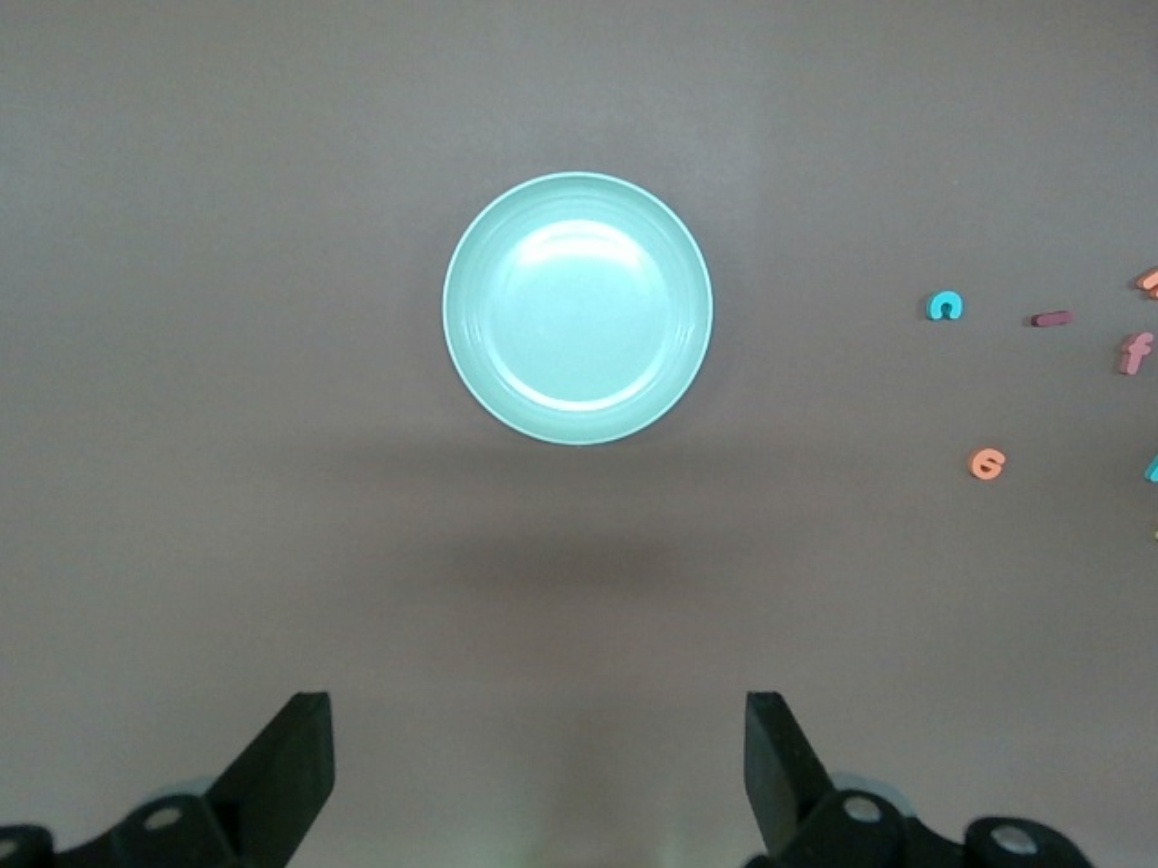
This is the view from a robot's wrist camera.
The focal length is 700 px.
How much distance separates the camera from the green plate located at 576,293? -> Roughly 53.1 cm from the viewpoint.
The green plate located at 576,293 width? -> 19.6 cm, roughly.
